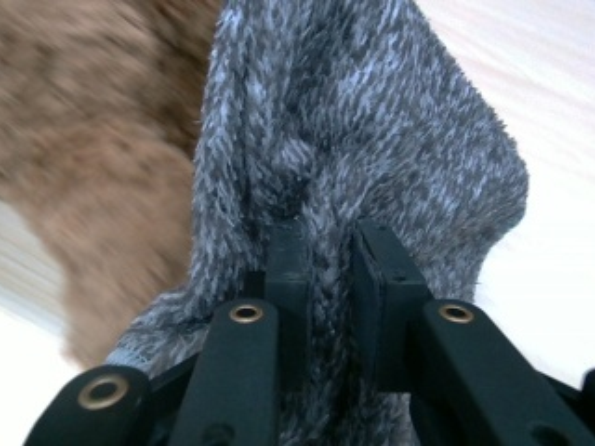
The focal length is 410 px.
Question: Could you work out the distance between the spot at pixel (441,23) and the spot at pixel (307,73) (inches)? A rough figure will do. Tell me briefly.
Answer: Around 10 inches.

Question: Distance, the spot at pixel (49,350) to the spot at pixel (534,261) (inches)? A rough figure will do. Tell me briefly.
Answer: About 10 inches apart.

Question: the sock at (346,119) vs the spot at pixel (441,23), which is further away
Tell me briefly.
Answer: The spot at pixel (441,23) is further.

Question: how far the spot at pixel (506,303) from the sock at (346,119)
I need it in inches. A rough figure will do. Tell me briefly.
Answer: It's about 6 inches.

